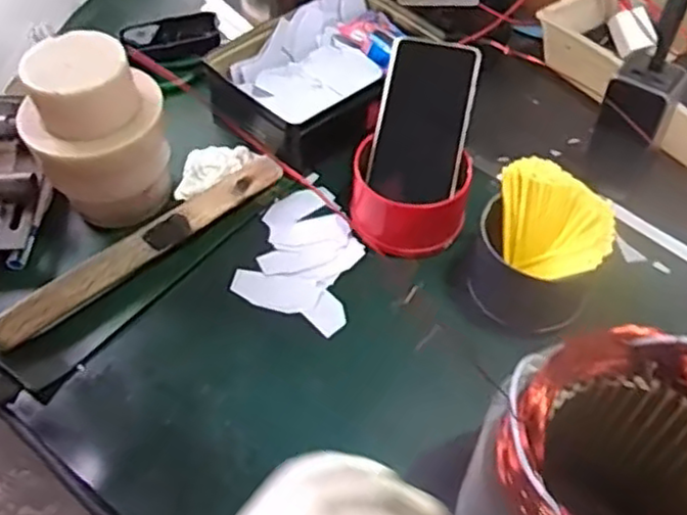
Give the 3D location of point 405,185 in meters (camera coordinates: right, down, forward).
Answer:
(0.055, -0.064, 0.624)

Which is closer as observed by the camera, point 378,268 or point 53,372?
point 53,372

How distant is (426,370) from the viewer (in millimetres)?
583

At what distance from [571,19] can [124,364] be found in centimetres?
60.9

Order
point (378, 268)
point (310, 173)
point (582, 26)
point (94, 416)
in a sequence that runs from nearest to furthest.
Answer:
point (94, 416), point (378, 268), point (310, 173), point (582, 26)

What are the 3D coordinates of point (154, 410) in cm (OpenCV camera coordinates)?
(-14.0, 11.4, 54.0)

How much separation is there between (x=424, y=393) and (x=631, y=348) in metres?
0.23

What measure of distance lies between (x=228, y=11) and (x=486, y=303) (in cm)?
48.8

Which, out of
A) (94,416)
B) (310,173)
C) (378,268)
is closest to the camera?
(94,416)

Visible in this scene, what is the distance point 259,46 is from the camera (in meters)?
0.75

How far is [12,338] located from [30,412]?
0.192ft

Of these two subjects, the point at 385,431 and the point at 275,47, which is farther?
the point at 275,47

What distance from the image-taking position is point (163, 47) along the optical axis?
78.1 cm

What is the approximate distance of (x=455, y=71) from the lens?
2.022 ft

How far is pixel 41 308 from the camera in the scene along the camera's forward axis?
56.9 cm

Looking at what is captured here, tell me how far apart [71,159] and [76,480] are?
24.6 centimetres

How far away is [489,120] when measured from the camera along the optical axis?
0.74 meters

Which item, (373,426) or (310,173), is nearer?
(373,426)

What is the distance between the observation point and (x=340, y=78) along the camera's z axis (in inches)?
29.31

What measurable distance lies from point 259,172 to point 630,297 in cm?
35.6

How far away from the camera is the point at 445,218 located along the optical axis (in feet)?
2.03

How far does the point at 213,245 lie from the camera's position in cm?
63.5

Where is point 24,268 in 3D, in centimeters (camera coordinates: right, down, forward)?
(-27.4, 0.9, 62.7)
